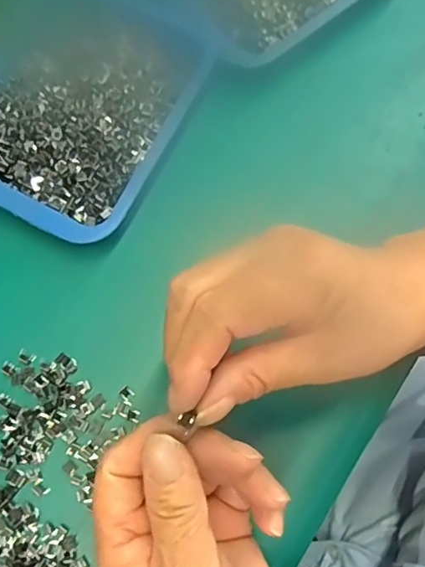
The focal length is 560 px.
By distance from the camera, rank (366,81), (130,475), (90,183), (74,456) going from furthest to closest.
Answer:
(366,81), (90,183), (74,456), (130,475)

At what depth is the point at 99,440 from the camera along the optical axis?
11.54 inches

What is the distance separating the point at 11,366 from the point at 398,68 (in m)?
0.30

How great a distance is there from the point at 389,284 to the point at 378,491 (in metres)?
0.24

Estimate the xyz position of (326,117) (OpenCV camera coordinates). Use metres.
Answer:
(0.069, -0.099, 0.358)

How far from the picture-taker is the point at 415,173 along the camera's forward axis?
1.163 ft

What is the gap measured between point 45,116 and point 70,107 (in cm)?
1.5

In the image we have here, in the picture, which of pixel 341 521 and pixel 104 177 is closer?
pixel 104 177

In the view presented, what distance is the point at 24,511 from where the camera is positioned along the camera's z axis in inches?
11.00

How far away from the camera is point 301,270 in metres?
0.20

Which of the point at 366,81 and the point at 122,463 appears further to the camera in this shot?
the point at 366,81

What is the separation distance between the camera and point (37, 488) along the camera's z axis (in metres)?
0.28

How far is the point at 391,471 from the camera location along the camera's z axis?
0.41 metres

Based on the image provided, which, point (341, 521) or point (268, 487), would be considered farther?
point (341, 521)

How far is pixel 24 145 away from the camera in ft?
1.06

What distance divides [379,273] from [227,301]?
0.07 meters

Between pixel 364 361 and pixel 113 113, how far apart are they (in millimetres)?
206

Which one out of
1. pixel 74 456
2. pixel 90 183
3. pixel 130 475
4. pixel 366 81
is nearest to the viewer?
pixel 130 475

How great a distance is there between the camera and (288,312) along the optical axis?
7.97 inches

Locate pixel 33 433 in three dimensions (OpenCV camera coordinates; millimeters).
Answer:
(-98, 82, 291)

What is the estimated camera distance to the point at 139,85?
34.1 cm

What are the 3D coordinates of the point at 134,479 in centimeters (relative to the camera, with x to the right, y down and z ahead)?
(-3.1, 7.8, 21.2)

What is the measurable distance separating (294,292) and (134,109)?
18.8 cm
